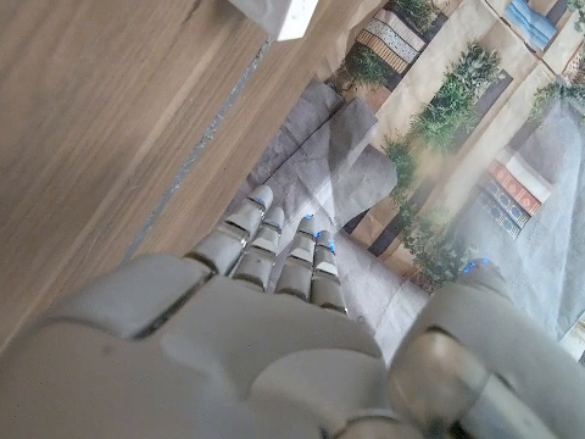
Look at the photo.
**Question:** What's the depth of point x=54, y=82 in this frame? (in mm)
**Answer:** about 141 mm

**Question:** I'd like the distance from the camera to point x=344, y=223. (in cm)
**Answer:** about 58.6 cm

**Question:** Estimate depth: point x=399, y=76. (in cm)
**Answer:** about 55.9 cm

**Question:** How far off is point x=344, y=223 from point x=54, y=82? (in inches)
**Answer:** about 19.8 in

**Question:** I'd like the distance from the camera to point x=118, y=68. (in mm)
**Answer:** about 167 mm

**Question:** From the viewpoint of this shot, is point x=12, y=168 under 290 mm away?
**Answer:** yep

